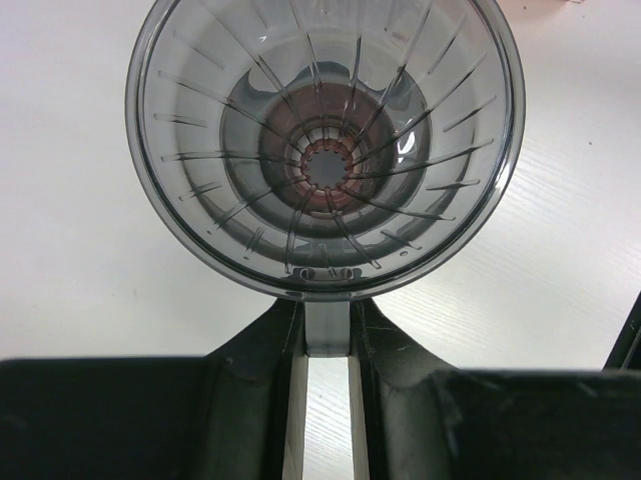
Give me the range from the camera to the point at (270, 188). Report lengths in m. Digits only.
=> 0.139
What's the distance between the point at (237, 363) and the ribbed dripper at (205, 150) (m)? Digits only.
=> 0.071
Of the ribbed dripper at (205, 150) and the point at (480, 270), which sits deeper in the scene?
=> point at (480, 270)
